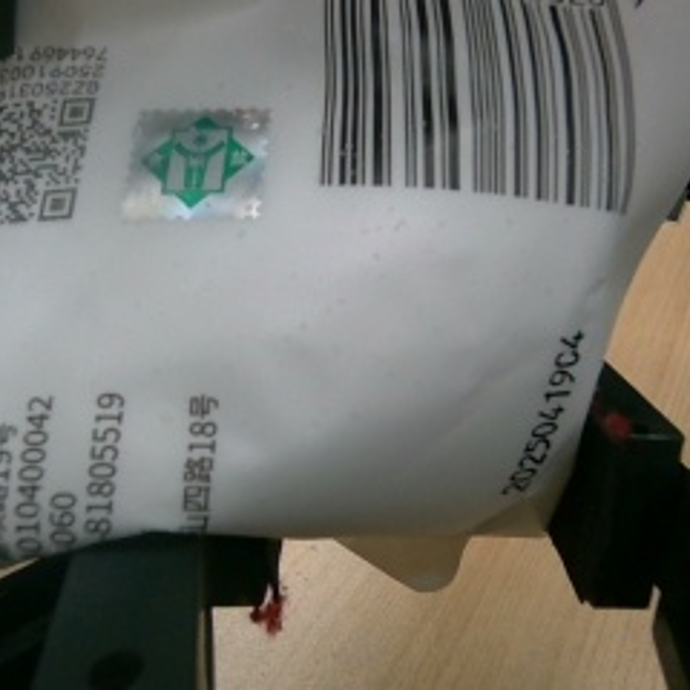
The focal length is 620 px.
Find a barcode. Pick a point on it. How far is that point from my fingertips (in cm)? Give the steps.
Where the fingertips would meet: at (402, 381), depth ≈ 11.2 cm
Barcode: at (478, 93), depth ≈ 5.7 cm
Forward = object depth - fingertip depth = 5.7 - 11.2 = -5.5 cm
Right of the fingertips ≈ 0.2 cm
Down from the fingertips ≈ -3.0 cm
Distance = √(forward² + right² + down²) = √((-5.5)² + 0.2² + (-3.0)²) = 6.3 cm
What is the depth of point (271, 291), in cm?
5.4
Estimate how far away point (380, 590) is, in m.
0.18
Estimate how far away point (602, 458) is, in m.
0.07
